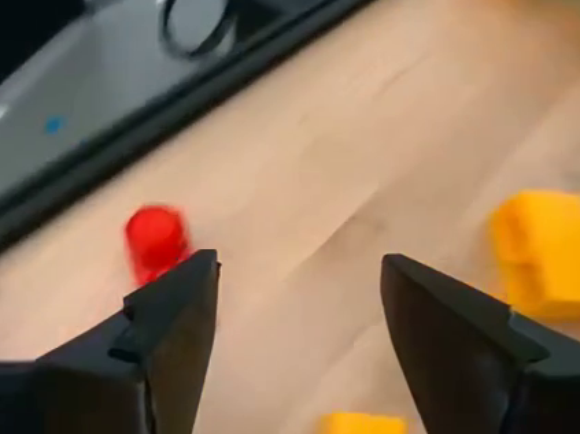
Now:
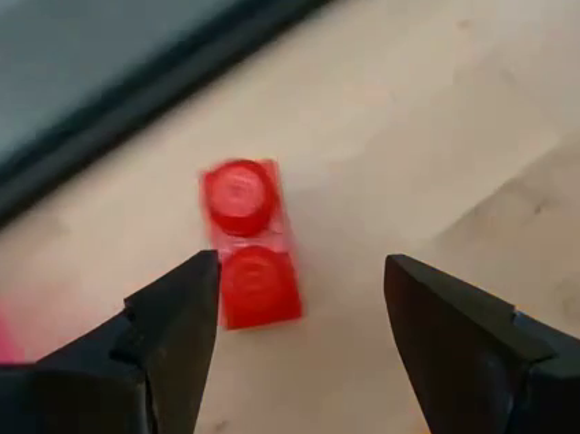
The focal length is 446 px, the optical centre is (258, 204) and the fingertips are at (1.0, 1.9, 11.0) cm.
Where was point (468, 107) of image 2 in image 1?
[316, 169]
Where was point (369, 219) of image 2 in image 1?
[260, 250]
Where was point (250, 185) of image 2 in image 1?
[168, 227]
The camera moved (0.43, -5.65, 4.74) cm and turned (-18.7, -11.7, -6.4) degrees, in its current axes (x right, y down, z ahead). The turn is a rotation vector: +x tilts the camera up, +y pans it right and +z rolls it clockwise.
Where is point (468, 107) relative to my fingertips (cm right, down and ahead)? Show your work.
Same point in image 1: (316, 169)
Lens distortion: small
Corrected for the turn = (316, 169) rotated by (18.7, 11.7, 6.4) degrees = (436, 20)
Parallax in y = 20 - 107 = -87 px
Pixels from centre = 20 - 204 = -184 px
Depth = (focal length · move down - pixels from centre · move ahead) / parallax = (446 · (-5.65) - (-184) · 4.74) / (-87) = (-2519.9 - (-872.16)) / (-87) = -1647.74 / (-87) = 18.9 cm
Right of the camera = (x - centre x) · depth / focal length = (468 - 258) · 18.9 / 446 = 8.9 cm
Down from the camera = (y - centre y) · depth / focal length = (107 - 204) · 18.9 / 446 = -4.1 cm
From the fingertips = (right, down, depth) - fingertips = (8.9, -4.1, 18.9) - (1.0, 1.9, 11.0) = (7.9, -6.0, 7.9) cm
Between the fingers? no
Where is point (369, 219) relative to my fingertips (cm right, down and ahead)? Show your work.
Same point in image 1: (260, 250)
Lens distortion: small
Corrected for the turn = (260, 250) rotated by (18.7, 11.7, 6.4) degrees = (357, 107)
Parallax in y = 107 - 219 = -112 px
Pixels from centre = 107 - 204 = -97 px
Depth = (focal length · move down - pixels from centre · move ahead) / parallax = (446 · (-5.65) - (-97) · 4.74) / (-112) = (-2519.9 - (-459.78)) / (-112) = -2060.12 / (-112) = 18.4 cm
Right of the camera = (x - centre x) · depth / focal length = (369 - 258) · 18.4 / 446 = 4.6 cm
Down from the camera = (y - centre y) · depth / focal length = (219 - 204) · 18.4 / 446 = 0.6 cm
From the fingertips = (right, down, depth) - fingertips = (4.6, 0.6, 18.4) - (1.0, 1.9, 11.0) = (3.6, -1.3, 7.4) cm
Between the fingers? no
